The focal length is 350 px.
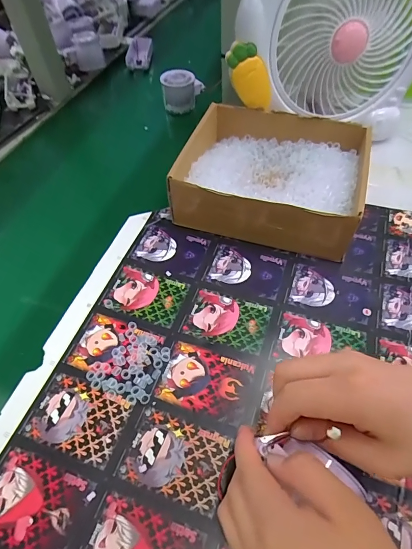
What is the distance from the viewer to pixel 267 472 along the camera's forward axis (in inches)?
8.56

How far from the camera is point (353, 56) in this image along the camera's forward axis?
43.8 centimetres

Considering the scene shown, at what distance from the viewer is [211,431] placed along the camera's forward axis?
292 mm

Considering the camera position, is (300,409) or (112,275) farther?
(112,275)

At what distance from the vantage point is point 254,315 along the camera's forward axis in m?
0.354

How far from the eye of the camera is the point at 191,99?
610mm

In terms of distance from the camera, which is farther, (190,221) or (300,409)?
(190,221)

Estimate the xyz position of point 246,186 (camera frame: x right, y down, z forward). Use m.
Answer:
(0.052, -0.114, 0.448)

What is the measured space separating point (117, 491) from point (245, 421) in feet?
0.376

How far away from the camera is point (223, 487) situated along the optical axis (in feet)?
0.884

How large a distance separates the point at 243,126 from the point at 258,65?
0.077 m

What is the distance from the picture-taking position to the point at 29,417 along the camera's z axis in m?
0.303

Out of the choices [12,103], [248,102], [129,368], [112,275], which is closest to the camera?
[129,368]

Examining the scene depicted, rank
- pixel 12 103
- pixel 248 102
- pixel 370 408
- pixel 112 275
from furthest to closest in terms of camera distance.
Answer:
pixel 12 103
pixel 248 102
pixel 112 275
pixel 370 408

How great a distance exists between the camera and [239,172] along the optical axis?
0.460 meters

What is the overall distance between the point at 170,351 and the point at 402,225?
0.315 m

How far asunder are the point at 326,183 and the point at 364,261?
10.1cm

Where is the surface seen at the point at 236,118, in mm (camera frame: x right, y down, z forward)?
(42, -213, 473)

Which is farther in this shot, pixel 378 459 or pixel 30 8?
pixel 30 8

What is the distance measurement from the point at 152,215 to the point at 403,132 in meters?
0.393

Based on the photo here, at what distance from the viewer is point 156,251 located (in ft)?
1.335

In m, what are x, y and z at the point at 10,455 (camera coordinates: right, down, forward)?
(-0.162, 0.149, 0.286)

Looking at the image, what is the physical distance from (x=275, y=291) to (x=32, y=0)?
21.67 inches
